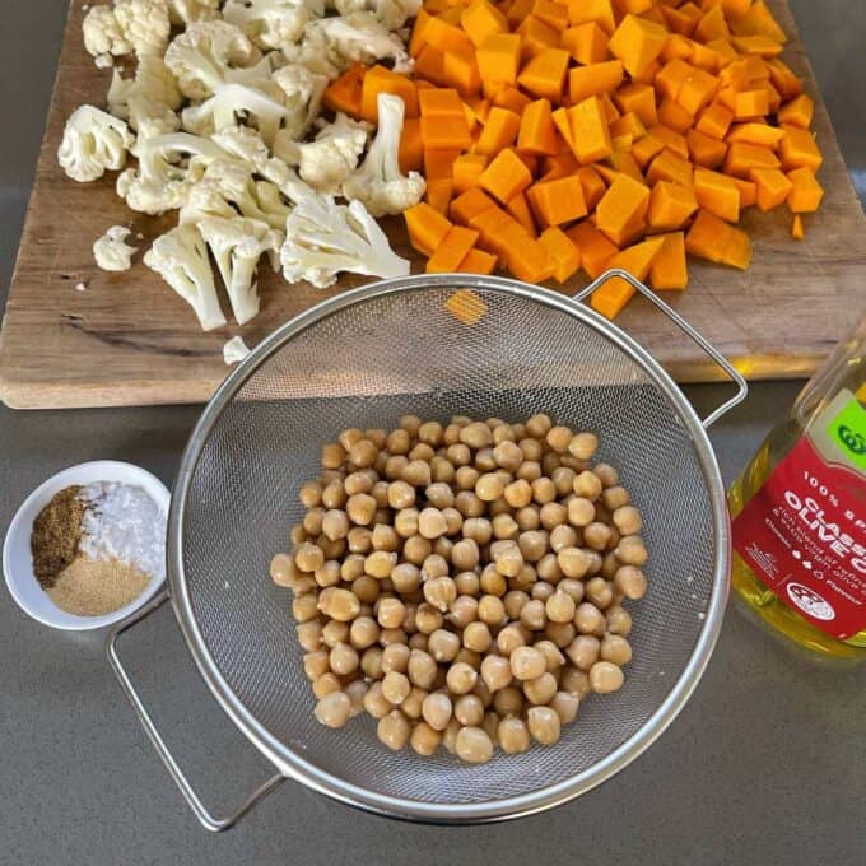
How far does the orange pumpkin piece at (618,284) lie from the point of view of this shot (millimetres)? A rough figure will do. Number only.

646

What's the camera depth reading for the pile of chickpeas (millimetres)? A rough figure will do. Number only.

574

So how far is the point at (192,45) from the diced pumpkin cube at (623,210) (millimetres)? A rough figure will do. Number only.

224

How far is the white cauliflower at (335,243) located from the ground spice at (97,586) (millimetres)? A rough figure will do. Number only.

189

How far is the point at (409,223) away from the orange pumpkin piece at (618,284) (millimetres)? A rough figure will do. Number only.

104

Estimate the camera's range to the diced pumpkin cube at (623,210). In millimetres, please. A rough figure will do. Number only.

657

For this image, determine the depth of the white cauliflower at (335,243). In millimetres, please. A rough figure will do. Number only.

642

